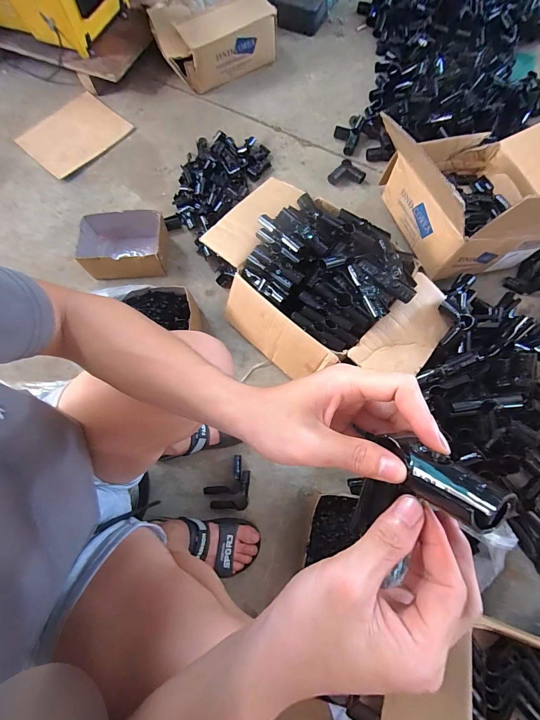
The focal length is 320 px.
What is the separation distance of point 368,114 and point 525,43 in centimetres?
64.4

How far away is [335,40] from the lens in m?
1.21

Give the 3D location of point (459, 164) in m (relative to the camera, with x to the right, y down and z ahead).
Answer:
(0.532, -0.547, 0.906)

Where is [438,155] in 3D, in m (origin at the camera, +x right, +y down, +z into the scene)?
(0.464, -0.565, 0.892)

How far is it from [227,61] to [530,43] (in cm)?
104.5

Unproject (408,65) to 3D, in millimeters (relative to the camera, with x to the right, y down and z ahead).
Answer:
(458, -971, 1067)

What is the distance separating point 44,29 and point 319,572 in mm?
1705

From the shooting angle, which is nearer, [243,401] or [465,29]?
[243,401]

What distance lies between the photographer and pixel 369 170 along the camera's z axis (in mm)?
1012

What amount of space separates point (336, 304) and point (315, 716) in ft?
2.60

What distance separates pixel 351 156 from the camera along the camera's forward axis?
1006 millimetres

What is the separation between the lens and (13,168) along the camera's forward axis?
40.49 inches

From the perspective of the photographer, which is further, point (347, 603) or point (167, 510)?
point (167, 510)

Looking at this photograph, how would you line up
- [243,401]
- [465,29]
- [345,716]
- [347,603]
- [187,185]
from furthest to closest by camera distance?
[465,29] → [187,185] → [345,716] → [243,401] → [347,603]

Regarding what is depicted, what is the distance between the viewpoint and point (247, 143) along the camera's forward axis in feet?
3.27

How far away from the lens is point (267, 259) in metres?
0.71

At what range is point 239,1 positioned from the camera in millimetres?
1020

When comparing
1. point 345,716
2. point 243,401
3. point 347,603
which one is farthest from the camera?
point 345,716

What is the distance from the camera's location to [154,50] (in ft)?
3.52

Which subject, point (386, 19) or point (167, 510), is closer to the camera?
point (167, 510)

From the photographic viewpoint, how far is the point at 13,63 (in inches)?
47.50

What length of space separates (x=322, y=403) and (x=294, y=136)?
1133mm

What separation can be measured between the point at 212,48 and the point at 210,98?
0.13 meters
